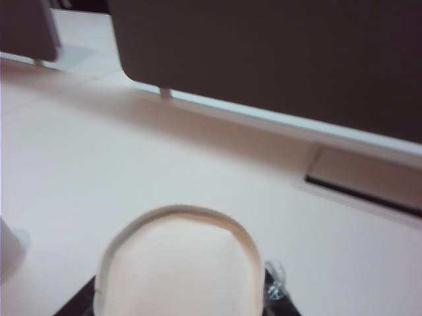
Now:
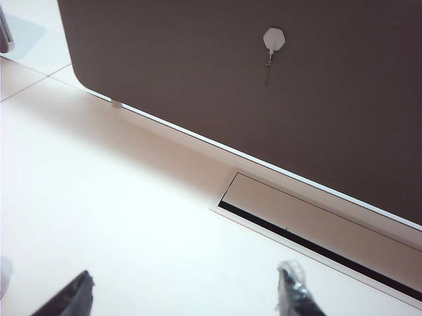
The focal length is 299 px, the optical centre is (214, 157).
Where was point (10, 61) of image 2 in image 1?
[58, 71]
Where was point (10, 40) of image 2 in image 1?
[60, 46]
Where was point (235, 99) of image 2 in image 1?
[314, 43]
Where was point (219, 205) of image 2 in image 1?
[307, 181]
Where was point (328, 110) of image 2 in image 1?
out of view
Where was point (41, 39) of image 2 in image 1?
[92, 57]
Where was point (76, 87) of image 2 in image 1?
[123, 85]
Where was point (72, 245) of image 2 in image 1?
[110, 224]
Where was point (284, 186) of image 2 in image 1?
[391, 160]
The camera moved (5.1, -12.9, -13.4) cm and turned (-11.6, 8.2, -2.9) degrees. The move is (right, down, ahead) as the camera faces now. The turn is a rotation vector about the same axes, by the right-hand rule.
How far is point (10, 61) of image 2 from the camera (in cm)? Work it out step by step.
Match in image 1: (58, 71)
Lens distortion: small
Corrected for the turn = (58, 71) rotated by (11.6, -8.2, 2.9) degrees = (-13, -23)
Disparity in y = -23 − 61 = -84 px
Pixels from centre = -23 − 157 = -180 px
Depth = (focal length × move down − pixels from centre × move ahead) ÷ disparity = (299 × (-12.9) − (-180) × (-13.4)) ÷ (-84) = (-3857.1 − 2412) ÷ (-84) = -6269.1 ÷ (-84) = 74.6 cm
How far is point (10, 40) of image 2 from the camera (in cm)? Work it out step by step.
Match in image 1: (60, 46)
Lens distortion: small
Corrected for the turn = (60, 46) rotated by (11.6, -8.2, 2.9) degrees = (-12, -56)
Disparity in y = -56 − 40 = -96 px
Pixels from centre = -56 − 157 = -213 px
Depth = (focal length × move down − pixels from centre × move ahead) ÷ disparity = (299 × (-12.9) − (-213) × (-13.4)) ÷ (-96) = (-3857.1 − 2854.2) ÷ (-96) = -6711.3 ÷ (-96) = 69.9 cm
